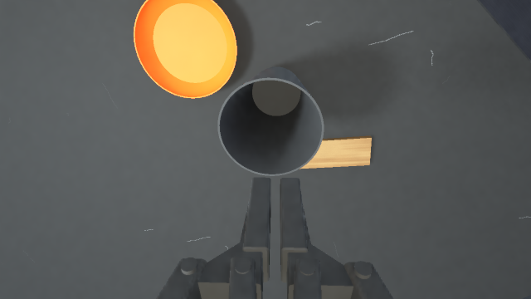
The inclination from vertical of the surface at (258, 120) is 7°.
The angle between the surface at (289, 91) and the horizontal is 0°.
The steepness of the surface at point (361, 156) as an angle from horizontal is 0°.
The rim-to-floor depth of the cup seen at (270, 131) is 4in.
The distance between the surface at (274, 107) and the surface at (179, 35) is 4in.
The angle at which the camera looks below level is 62°.
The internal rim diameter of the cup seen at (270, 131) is 3in.
